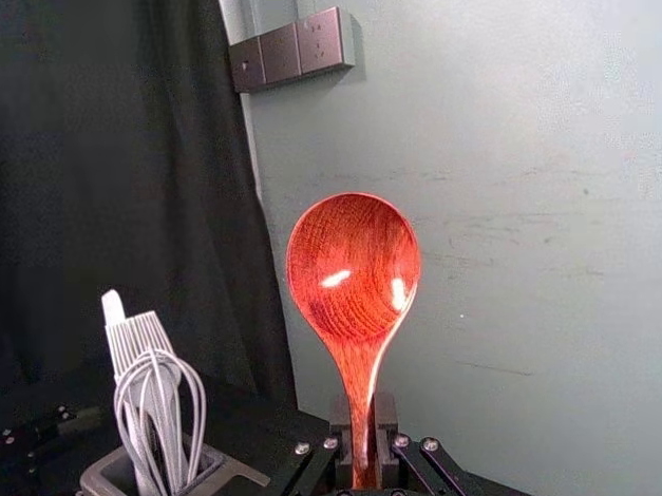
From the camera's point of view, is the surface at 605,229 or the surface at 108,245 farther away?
the surface at 108,245
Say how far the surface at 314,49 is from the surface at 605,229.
525 mm
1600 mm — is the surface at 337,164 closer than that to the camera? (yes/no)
yes
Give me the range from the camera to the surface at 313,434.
520 mm
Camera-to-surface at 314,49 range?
698 mm
